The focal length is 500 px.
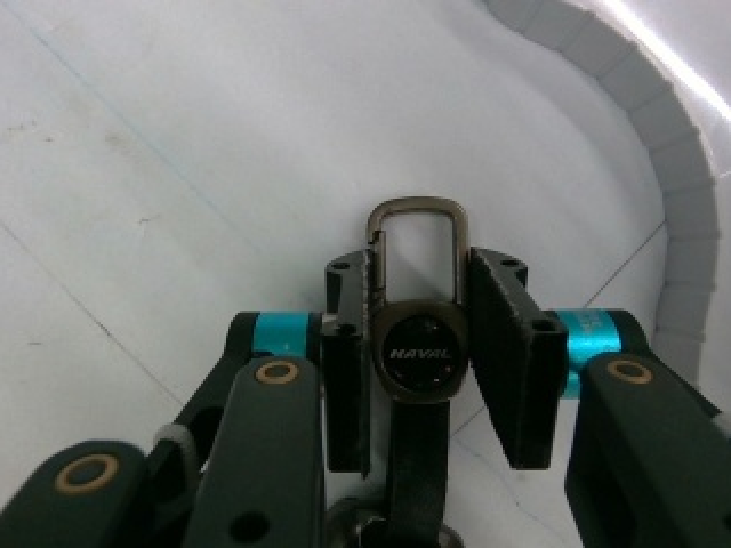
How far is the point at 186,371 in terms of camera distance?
11.0 centimetres

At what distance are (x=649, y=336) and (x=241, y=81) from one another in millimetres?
108

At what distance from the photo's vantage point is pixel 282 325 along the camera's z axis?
7.6 cm

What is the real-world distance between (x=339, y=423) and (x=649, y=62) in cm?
9.0

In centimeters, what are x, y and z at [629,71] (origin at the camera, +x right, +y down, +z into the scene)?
(5.5, -4.2, 10.2)

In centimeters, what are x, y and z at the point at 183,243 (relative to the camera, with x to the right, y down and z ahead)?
(-4.0, -0.7, 11.0)

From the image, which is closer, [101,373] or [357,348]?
[357,348]

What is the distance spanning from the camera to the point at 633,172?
4.31 inches

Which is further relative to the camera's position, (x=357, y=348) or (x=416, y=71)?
(x=416, y=71)

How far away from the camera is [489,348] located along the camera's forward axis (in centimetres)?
8.2

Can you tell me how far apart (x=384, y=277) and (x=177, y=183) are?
5.1cm

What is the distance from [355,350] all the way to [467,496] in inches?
2.44

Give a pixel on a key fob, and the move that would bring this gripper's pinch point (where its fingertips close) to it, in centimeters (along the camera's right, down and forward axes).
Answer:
[416,332], offset (0.0, 0.4, -2.1)

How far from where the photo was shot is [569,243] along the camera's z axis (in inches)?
4.32

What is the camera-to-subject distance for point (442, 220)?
0.361 feet

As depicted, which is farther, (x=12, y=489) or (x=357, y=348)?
(x=12, y=489)

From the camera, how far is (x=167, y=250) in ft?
0.363

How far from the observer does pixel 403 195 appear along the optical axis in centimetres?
11.0
